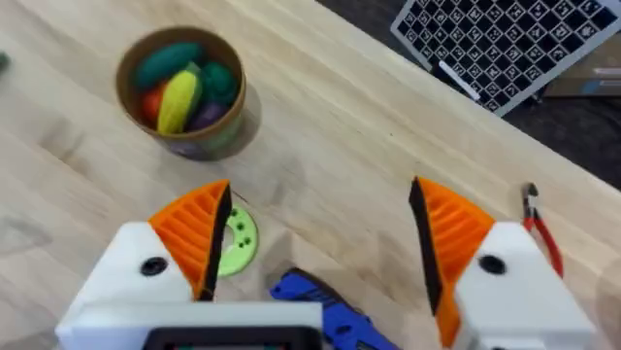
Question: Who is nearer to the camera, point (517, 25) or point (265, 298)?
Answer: Point (265, 298).

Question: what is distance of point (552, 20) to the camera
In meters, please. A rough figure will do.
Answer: 1.17 meters.

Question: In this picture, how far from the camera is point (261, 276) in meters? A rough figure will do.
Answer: 0.44 meters.

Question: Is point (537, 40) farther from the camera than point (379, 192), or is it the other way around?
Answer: Point (537, 40).

